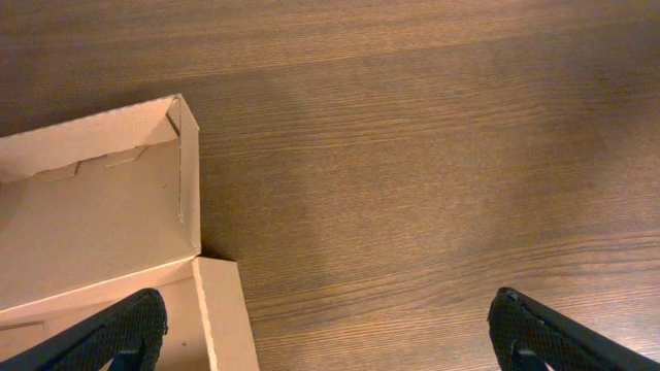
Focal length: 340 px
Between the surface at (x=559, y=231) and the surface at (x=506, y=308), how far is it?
30.2 cm
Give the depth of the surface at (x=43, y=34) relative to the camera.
39.1 cm
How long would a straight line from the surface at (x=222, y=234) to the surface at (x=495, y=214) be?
27.3 cm
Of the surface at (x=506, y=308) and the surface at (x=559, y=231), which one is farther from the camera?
the surface at (x=559, y=231)
